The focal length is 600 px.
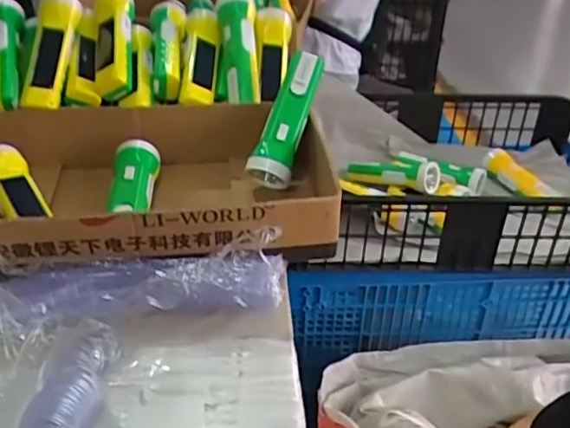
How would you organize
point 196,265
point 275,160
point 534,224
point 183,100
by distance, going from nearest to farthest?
point 196,265 < point 275,160 < point 183,100 < point 534,224

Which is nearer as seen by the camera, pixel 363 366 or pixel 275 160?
pixel 275 160

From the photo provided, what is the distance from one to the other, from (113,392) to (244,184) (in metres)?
0.313

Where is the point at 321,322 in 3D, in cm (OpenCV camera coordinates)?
(6.0, 17.6, 97.3)

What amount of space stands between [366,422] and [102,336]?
0.443 m

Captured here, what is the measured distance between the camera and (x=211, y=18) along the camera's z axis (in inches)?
30.93

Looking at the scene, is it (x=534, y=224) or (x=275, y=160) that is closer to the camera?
(x=275, y=160)

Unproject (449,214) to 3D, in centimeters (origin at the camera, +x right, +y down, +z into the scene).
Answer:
(23.1, 0.1, 84.5)

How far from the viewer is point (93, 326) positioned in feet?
1.683

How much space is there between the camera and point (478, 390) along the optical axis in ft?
2.817

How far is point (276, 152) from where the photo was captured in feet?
2.142

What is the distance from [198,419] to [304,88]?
15.08 inches

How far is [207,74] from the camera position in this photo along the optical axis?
75.0 cm

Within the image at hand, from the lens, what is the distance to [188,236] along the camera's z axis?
569 millimetres

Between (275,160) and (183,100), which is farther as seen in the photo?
(183,100)

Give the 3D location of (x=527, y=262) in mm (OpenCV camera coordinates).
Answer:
(377, 75, 932)

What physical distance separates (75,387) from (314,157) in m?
0.364

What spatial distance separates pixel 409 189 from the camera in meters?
1.034

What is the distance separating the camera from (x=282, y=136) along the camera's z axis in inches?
26.51

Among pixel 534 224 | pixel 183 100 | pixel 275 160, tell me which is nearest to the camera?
pixel 275 160

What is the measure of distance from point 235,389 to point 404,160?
0.707m

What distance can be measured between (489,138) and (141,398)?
3.300ft

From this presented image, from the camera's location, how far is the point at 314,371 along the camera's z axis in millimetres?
1022
